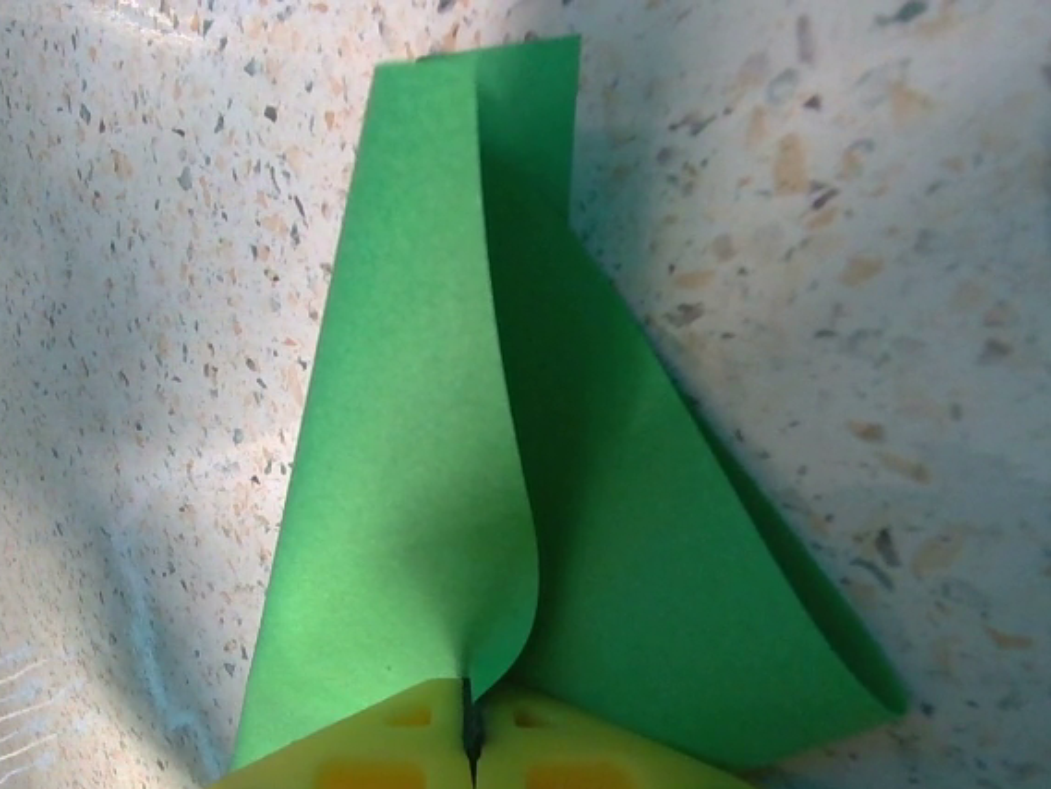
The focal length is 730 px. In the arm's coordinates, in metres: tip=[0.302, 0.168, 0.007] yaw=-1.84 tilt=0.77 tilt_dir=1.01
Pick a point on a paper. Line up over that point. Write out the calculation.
Paper: pixel (427, 444)
Where the gripper would land: (488, 711)
Offset right in the picture ≈ -0.003 m
Offset up in the picture ≈ 0.037 m
Picture right, in the arm's axes = (cos(yaw), sin(yaw)) = (cos(-1.84), sin(-1.84)) = (-0.266, -0.964)
Picture up, in the arm's axes = (-sin(yaw), cos(yaw)) = (0.964, -0.266)
Move = offset right × picture right + offset up × picture up = -0.003 × (-0.266, -0.964) + 0.037 × (0.964, -0.266) = (0.036, -0.007) m
New position = tip + move = (0.302, 0.168) + (0.036, -0.007) = (0.338, 0.161) m
Length of the move = √(0.036² + (-0.007)²) = 0.037 m
Lined up already (within 0.02 m)? 0.037 ≥ 0.02, so no
